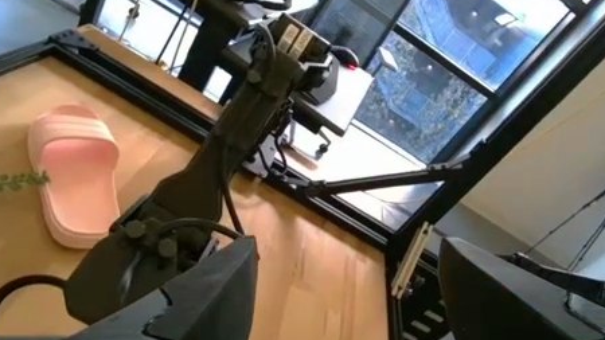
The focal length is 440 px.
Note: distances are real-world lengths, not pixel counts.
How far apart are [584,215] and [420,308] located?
3121 mm

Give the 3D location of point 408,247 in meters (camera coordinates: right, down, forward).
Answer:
(0.203, 0.150, 0.828)

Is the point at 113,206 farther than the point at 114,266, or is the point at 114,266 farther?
the point at 113,206

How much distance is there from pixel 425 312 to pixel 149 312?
94.7cm

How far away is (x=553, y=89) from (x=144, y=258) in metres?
0.655

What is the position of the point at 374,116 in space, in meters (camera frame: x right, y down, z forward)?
(0.600, -0.445, 3.633)

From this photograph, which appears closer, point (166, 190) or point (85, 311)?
point (85, 311)

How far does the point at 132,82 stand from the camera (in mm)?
812

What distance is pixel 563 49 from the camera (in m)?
3.056

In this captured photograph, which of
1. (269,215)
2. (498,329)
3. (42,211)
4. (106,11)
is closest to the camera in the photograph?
(498,329)

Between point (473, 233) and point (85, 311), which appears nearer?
point (85, 311)

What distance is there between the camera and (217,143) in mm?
404

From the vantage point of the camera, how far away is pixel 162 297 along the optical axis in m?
0.071

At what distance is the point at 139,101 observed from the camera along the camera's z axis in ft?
2.576

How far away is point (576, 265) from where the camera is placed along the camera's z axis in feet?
11.417

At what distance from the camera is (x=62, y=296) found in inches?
18.00

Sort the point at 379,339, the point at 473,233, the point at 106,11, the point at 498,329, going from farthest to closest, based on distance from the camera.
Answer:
1. the point at 473,233
2. the point at 106,11
3. the point at 379,339
4. the point at 498,329

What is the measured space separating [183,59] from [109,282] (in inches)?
34.46

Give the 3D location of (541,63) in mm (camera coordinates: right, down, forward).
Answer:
(1763, -783, 3181)

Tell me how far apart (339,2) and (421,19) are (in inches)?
34.93

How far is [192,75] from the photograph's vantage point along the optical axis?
1.091 m

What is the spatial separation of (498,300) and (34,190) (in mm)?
581

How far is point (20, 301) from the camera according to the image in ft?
1.405
